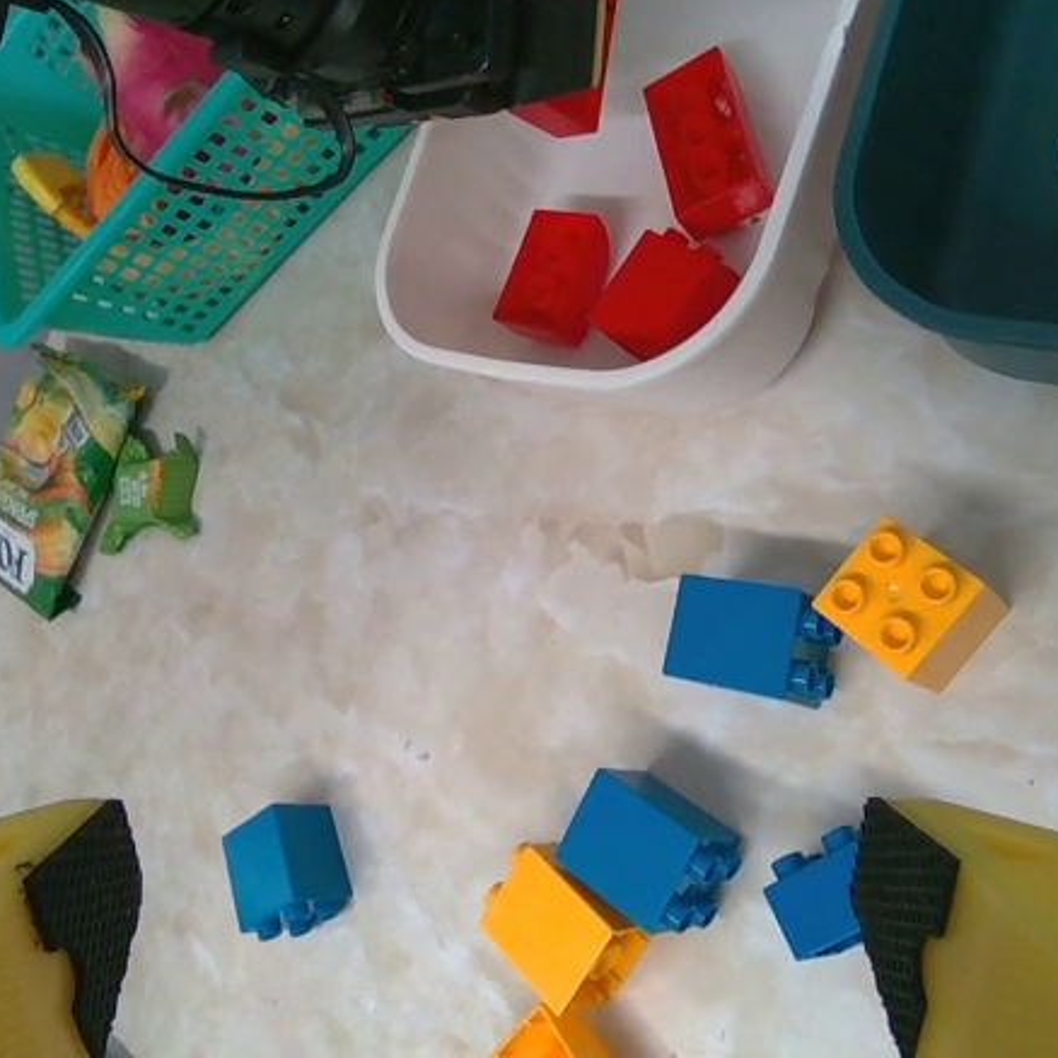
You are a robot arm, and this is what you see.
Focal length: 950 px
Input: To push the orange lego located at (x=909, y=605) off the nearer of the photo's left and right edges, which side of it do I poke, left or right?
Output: left
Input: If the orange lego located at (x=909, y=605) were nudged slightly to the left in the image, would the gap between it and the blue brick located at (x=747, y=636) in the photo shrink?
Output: yes
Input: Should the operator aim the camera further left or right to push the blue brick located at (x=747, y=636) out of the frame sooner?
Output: left
